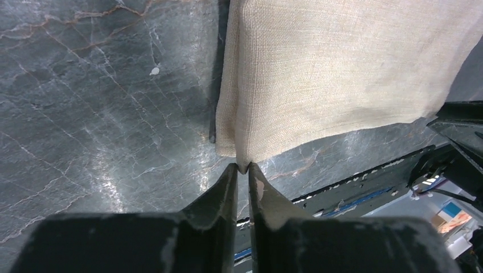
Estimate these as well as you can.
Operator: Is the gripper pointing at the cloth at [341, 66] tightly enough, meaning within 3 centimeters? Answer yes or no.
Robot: no
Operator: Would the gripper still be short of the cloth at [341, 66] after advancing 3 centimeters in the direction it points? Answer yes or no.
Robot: yes
